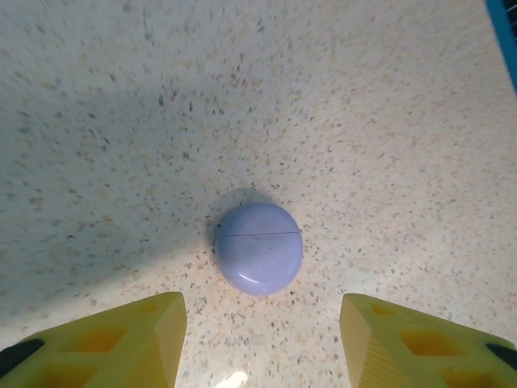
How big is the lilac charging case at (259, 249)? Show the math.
True span ≈ 4.7 cm
Edges: (259, 202), (259, 295)
Apparent span = 295 - 202 = 93 px
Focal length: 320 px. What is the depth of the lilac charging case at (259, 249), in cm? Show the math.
Distance from the camera = focal length × true span / apparent span = 320 × 4.7 / 93 = 16.2 cm
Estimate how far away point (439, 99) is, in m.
0.285
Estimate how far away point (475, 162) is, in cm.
29.7
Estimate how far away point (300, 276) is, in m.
0.191
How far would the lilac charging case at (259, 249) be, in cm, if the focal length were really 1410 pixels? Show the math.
Distance from the camera = focal length × true span / apparent span = 1410 × 4.7 / 93 = 71.3 cm
